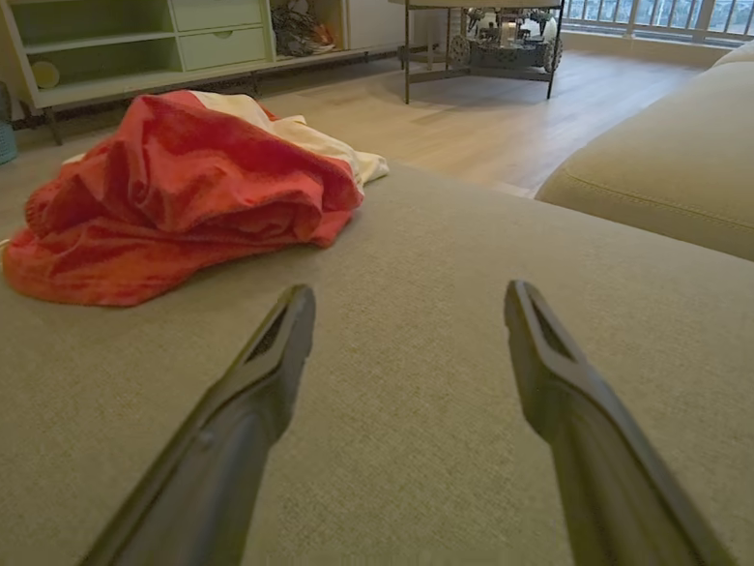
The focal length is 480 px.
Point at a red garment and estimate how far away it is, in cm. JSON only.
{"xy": [192, 194], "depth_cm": 30.8}
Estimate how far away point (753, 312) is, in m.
0.292
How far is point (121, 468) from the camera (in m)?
0.216
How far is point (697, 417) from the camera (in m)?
0.218
